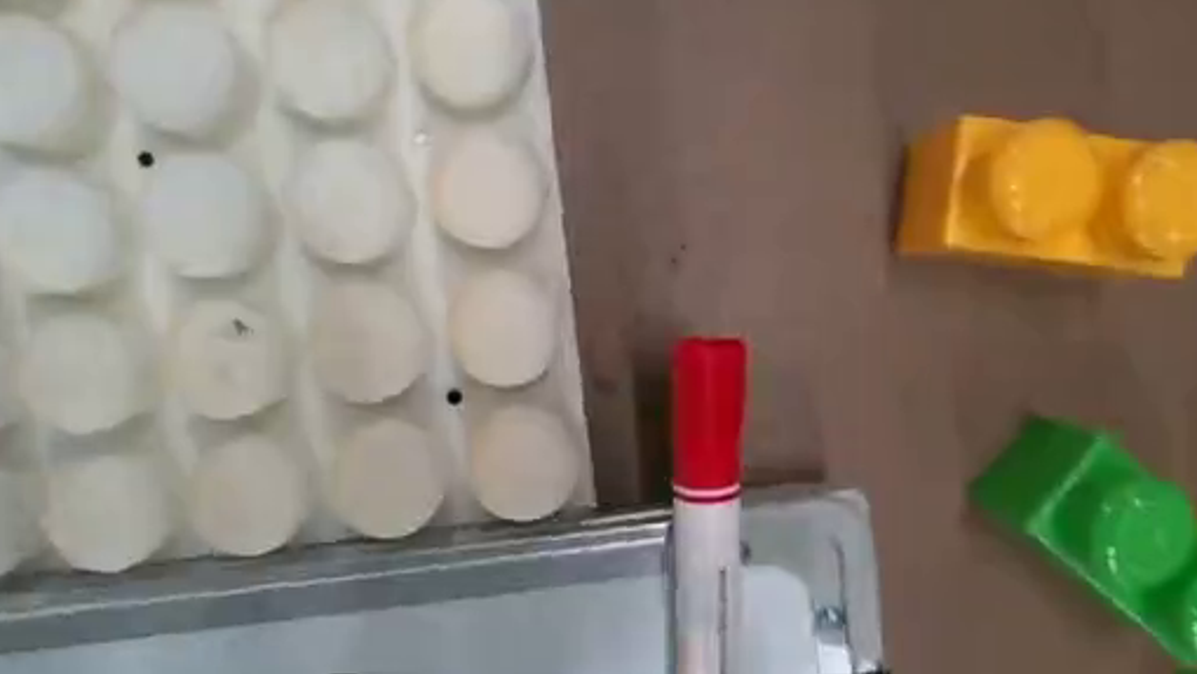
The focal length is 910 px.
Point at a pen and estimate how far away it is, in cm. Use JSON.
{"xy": [707, 365], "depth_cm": 19.5}
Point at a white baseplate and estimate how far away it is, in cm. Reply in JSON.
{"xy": [10, 501], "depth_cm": 20.2}
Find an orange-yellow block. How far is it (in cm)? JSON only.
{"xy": [1036, 191], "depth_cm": 19.6}
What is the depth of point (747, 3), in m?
0.237
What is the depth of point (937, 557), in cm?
26.2
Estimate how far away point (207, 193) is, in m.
0.196
